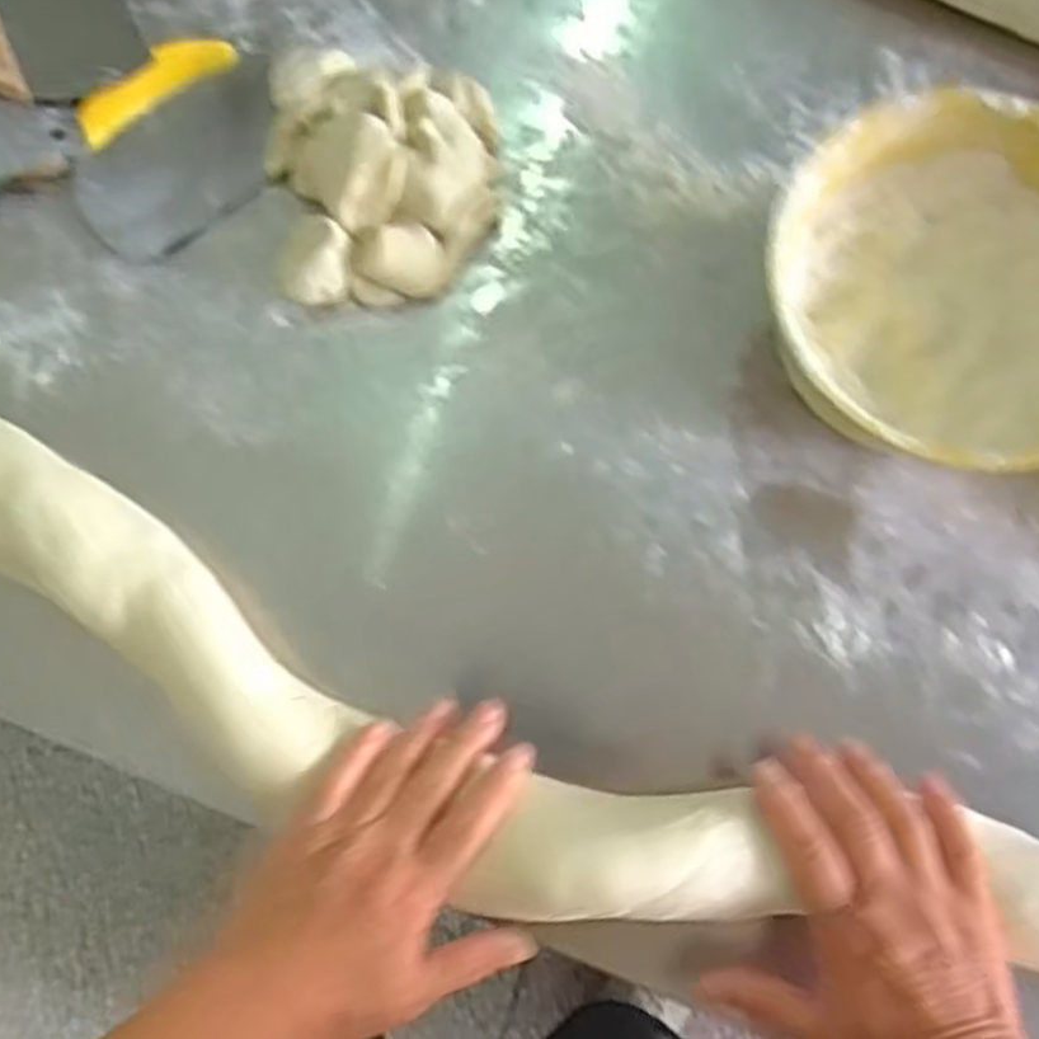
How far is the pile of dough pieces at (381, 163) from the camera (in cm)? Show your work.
Opposite edges: (337, 50), (337, 304)
True size ≈ 15.4 cm
Size in pixels = 304 - 50 = 254 px
Focal length ≈ 1010 px
Distance = focal length × true size / size in pixels = 1010 × 15.4 / 254 = 61.2 cm
